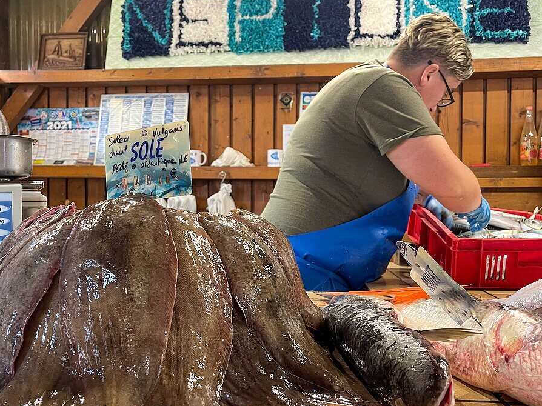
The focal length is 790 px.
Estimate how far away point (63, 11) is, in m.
3.380
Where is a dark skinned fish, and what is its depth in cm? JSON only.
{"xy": [116, 311], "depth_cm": 128.9}
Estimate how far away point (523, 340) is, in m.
1.316
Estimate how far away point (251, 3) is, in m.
3.120
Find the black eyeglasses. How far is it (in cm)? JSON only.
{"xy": [448, 91], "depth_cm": 216.2}
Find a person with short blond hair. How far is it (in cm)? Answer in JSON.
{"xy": [376, 159], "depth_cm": 202.7}
